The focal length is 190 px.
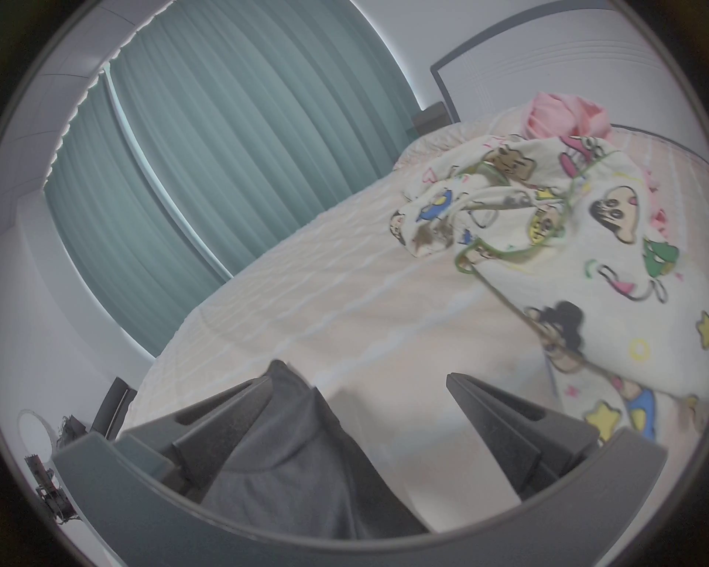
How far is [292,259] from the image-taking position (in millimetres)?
526

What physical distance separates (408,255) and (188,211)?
151.1 cm

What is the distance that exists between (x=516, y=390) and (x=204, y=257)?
1651 mm

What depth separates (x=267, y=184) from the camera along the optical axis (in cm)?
107.2

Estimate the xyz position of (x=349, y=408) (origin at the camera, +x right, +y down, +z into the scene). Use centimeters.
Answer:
(-0.3, 9.1, 12.7)

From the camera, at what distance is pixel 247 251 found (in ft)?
4.075

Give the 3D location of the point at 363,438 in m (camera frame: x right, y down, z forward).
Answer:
(0.006, 0.101, 0.104)

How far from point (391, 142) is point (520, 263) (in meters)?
1.432

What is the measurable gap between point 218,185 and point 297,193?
538 millimetres

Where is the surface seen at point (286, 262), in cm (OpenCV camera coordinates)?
(-19.9, -6.4, 54.2)

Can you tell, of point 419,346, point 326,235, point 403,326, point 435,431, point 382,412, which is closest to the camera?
point 435,431

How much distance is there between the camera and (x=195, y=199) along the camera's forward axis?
993mm

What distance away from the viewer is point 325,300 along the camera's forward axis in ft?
0.858

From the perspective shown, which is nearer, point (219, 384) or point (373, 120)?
point (219, 384)

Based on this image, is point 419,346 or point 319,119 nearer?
point 419,346

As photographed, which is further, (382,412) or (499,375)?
(382,412)

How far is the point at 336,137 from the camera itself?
1028 mm

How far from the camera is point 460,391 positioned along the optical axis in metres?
0.076

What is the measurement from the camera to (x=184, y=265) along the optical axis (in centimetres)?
117.2

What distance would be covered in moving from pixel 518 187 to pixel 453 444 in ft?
0.631

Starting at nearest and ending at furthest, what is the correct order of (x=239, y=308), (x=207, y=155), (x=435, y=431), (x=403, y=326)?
(x=435, y=431) < (x=403, y=326) < (x=239, y=308) < (x=207, y=155)

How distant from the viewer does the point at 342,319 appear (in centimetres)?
21.1

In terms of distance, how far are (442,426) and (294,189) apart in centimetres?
131.8
